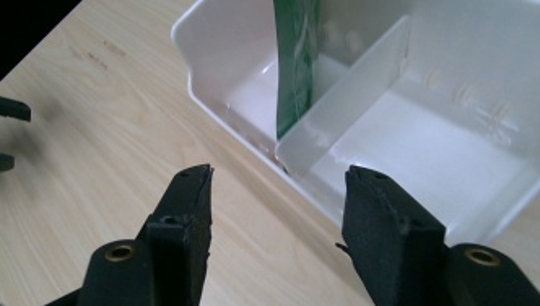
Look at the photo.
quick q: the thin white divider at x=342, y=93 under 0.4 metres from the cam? Yes
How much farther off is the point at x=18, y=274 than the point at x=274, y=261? 0.059 metres
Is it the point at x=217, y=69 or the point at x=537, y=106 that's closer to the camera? The point at x=537, y=106
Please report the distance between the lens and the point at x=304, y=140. 0.245 metres
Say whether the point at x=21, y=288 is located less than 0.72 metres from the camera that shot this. Yes
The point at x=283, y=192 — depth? 0.277 metres
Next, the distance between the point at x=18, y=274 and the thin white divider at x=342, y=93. 0.334 metres
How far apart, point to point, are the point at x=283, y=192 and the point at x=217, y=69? 0.120 metres
